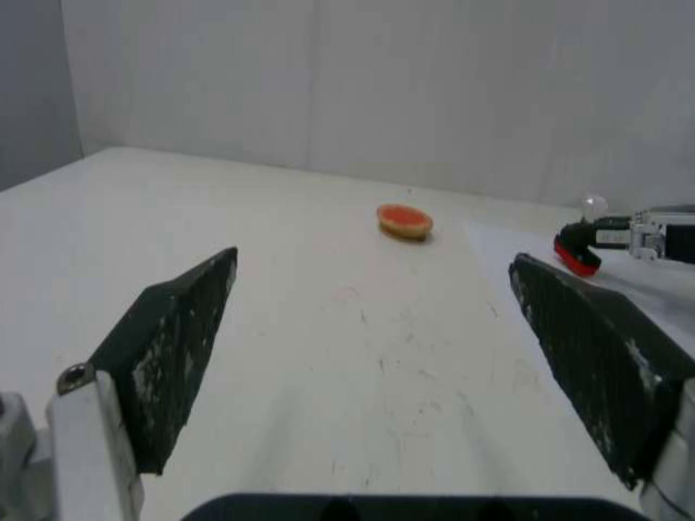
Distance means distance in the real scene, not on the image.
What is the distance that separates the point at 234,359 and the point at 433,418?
158 mm

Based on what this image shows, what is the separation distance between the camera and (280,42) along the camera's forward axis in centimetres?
63.6

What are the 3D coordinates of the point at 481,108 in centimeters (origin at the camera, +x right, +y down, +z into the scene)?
(24.8, -21.4, 65.8)

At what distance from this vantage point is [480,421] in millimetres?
250

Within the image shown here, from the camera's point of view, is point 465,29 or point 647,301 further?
point 465,29

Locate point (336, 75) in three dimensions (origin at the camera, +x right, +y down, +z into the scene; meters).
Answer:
(-0.022, -0.257, 0.653)

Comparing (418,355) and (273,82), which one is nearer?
(418,355)

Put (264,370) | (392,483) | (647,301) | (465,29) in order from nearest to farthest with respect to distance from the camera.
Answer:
(392,483)
(264,370)
(647,301)
(465,29)

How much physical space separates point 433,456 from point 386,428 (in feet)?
0.110

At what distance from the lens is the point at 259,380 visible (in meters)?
0.269

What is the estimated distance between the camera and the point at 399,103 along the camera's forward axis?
2.176 feet

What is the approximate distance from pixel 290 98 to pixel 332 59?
0.313ft

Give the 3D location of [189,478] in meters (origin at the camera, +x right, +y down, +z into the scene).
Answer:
(-0.091, 0.093, 0.200)

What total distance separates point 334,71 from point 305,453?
55.6cm

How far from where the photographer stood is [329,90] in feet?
2.169

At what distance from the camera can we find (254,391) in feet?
0.851

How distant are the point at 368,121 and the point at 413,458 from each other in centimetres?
54.1

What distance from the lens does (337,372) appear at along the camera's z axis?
0.927 feet

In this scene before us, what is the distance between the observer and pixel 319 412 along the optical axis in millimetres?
248

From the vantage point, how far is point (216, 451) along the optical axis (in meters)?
0.216

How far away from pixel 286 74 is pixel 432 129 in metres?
0.286

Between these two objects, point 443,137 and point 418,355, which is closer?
point 418,355

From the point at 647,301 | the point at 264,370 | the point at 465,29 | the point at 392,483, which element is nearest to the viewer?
the point at 392,483
